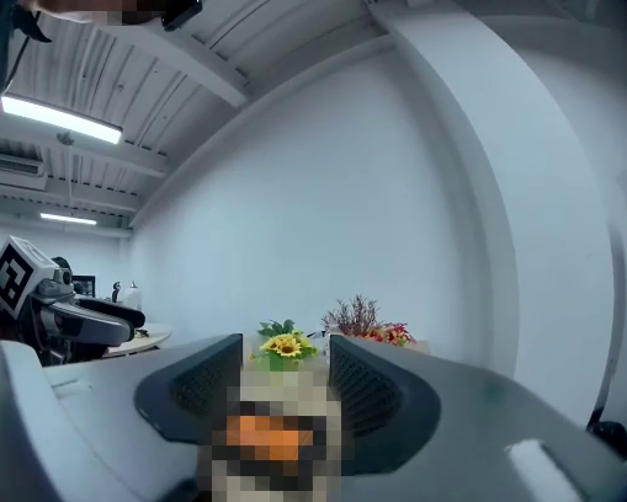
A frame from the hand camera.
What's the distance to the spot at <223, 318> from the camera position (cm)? 148
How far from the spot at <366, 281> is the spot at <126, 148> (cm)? 309
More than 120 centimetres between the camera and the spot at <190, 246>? yes
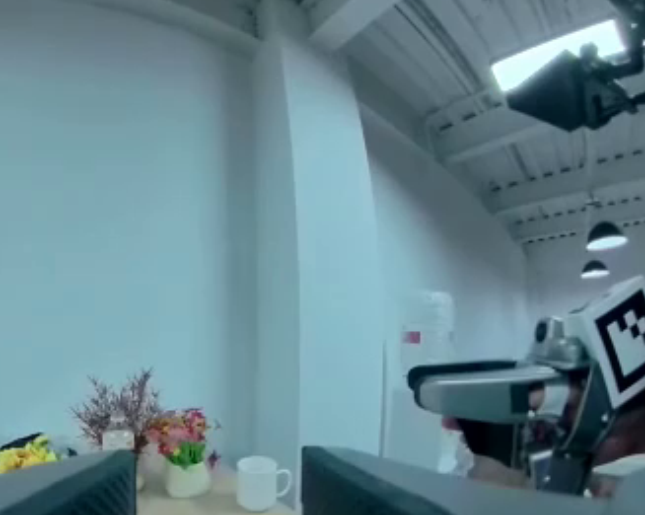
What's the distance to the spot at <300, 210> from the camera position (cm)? 114
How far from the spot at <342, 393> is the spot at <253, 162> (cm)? 105
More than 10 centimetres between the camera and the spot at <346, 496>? no
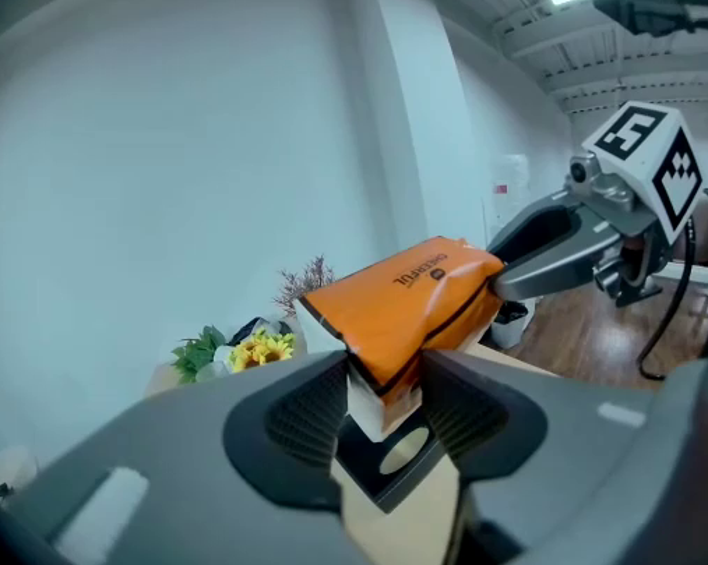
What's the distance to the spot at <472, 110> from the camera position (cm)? 117
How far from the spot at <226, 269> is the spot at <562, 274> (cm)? 99
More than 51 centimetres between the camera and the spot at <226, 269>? yes
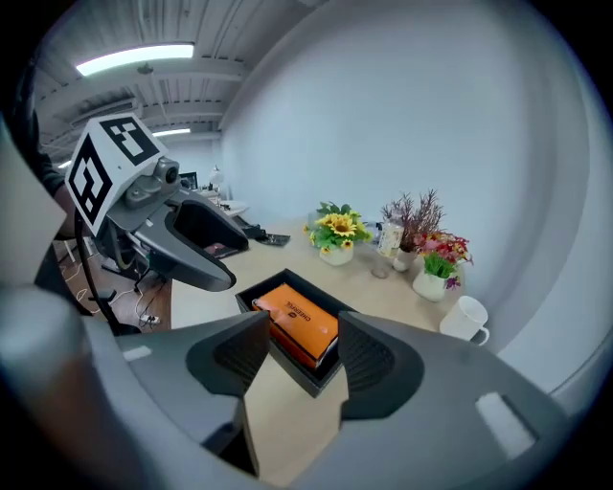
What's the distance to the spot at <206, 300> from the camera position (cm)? 33
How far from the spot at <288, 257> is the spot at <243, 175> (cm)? 257
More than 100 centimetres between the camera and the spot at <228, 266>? no
